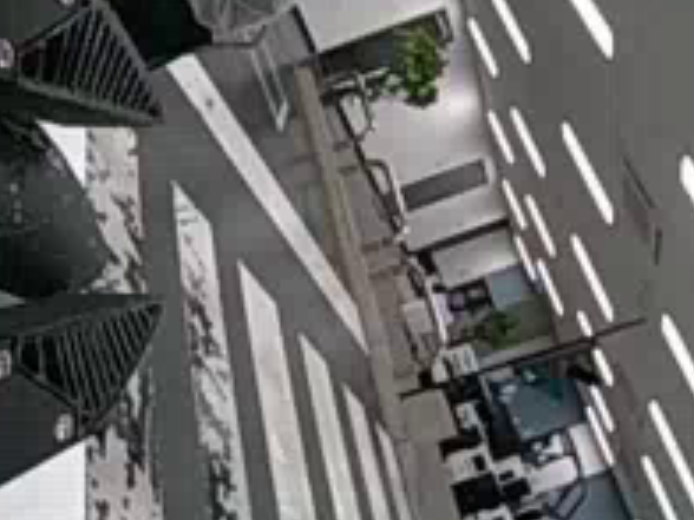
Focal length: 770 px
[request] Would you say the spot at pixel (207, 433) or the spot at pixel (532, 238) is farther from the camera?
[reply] the spot at pixel (532, 238)
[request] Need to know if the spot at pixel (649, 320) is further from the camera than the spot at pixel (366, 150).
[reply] no
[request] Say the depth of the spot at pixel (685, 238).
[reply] 5.52 m
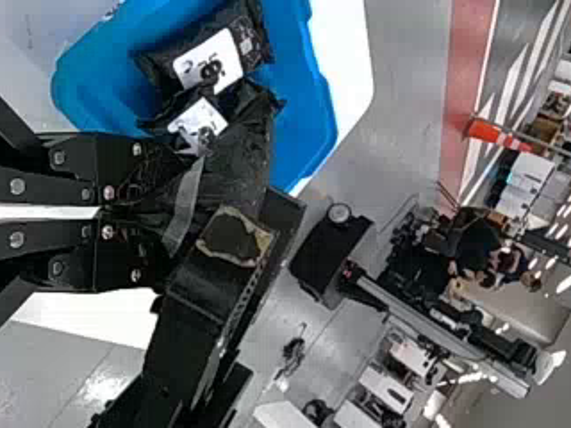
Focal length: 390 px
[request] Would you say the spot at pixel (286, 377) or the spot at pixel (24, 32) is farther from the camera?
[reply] the spot at pixel (286, 377)
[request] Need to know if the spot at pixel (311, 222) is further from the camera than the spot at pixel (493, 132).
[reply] no
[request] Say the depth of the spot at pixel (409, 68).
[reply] 2.58 m
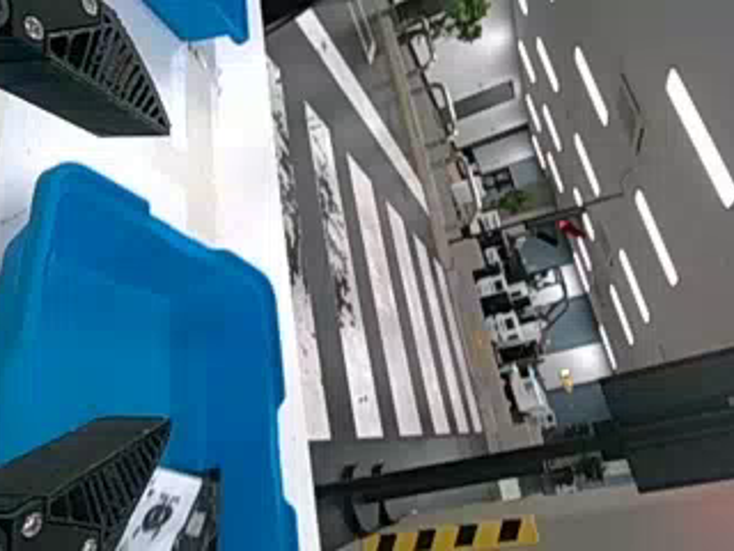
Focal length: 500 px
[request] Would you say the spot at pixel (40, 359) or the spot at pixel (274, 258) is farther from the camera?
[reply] the spot at pixel (274, 258)
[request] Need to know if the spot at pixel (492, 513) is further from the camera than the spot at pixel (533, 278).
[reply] no
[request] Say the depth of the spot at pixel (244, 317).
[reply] 0.46 m
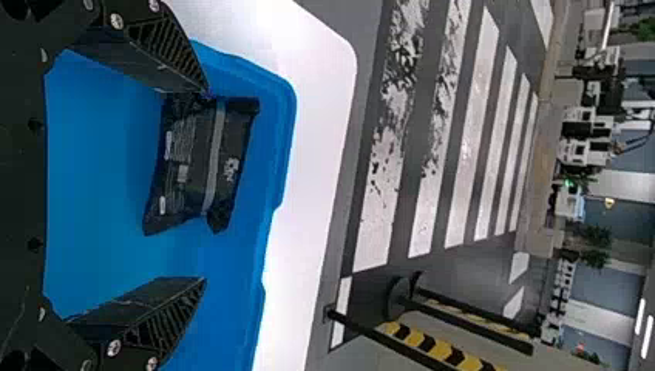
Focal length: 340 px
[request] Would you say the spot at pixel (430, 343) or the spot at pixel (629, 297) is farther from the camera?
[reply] the spot at pixel (629, 297)
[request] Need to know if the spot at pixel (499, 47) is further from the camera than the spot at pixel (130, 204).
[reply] yes
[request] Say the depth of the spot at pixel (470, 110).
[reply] 3.12 m
